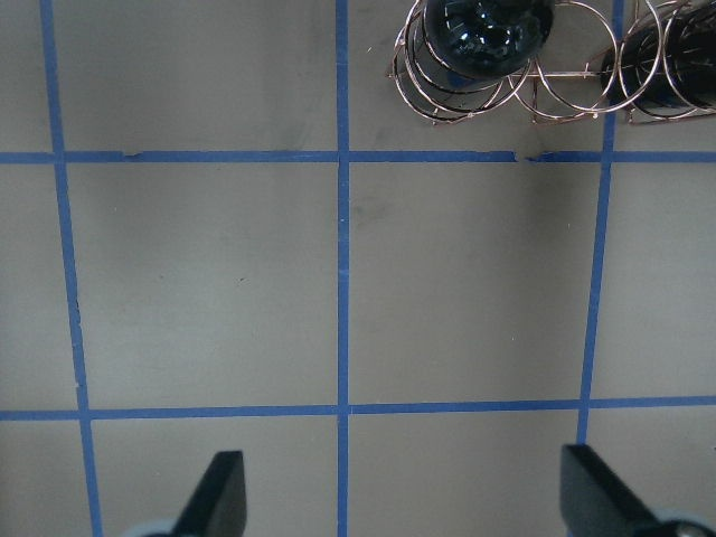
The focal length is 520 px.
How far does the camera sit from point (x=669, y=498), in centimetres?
About 54 cm

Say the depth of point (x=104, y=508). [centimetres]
About 51 cm

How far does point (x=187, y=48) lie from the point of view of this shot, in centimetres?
About 43 cm

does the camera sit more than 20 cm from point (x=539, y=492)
Yes

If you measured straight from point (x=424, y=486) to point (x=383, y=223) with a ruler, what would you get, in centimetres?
About 27 cm

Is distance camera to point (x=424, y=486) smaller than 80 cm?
Yes

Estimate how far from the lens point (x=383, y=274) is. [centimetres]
About 48 cm

